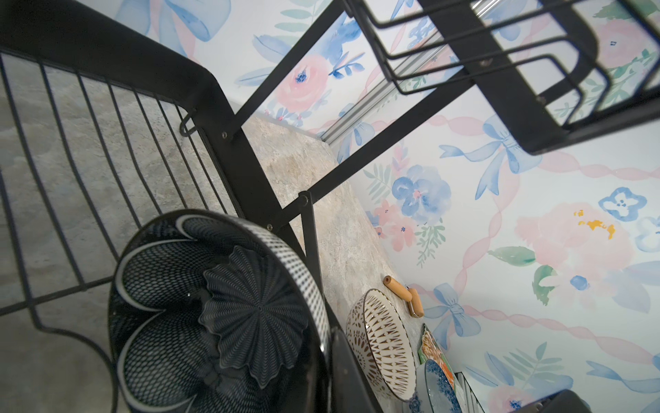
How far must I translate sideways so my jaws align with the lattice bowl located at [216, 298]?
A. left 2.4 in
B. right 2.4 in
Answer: A
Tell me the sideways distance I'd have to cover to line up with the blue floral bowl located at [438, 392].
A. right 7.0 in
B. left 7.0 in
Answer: A
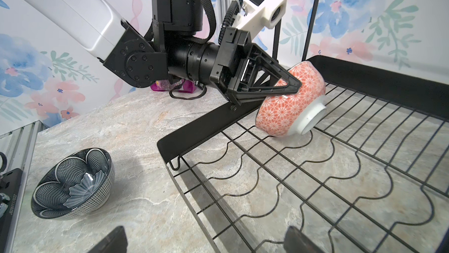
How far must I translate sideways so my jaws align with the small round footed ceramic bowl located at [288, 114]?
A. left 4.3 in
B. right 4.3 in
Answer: B
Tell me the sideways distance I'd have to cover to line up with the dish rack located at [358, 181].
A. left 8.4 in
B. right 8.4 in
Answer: B
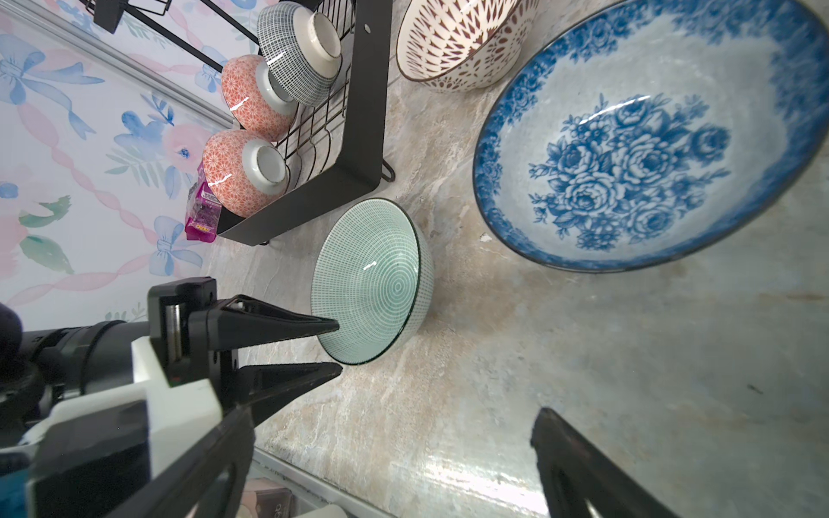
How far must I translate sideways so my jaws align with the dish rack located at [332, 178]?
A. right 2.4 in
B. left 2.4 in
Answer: B
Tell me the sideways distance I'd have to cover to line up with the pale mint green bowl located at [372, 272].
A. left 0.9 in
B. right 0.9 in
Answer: A
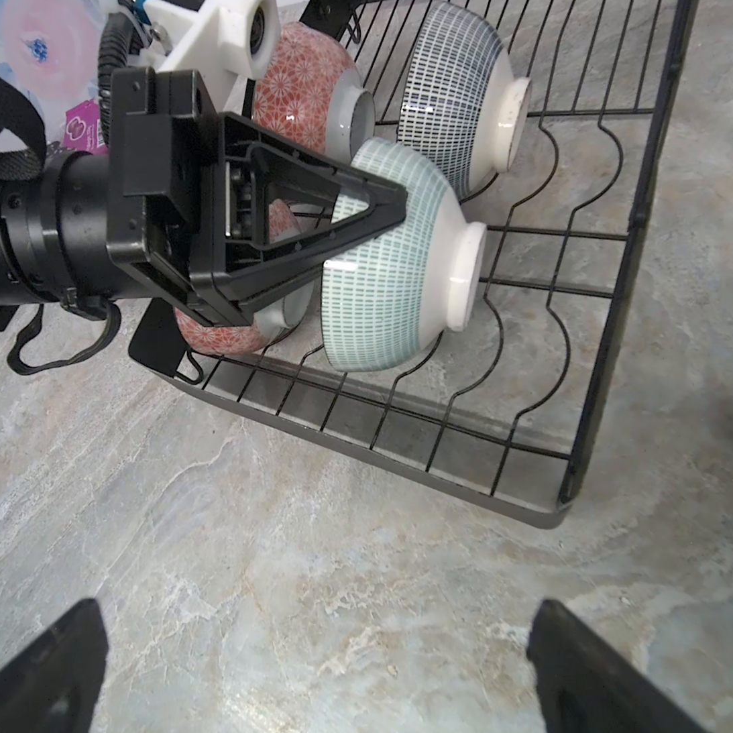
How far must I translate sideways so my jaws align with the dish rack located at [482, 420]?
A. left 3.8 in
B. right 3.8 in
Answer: B
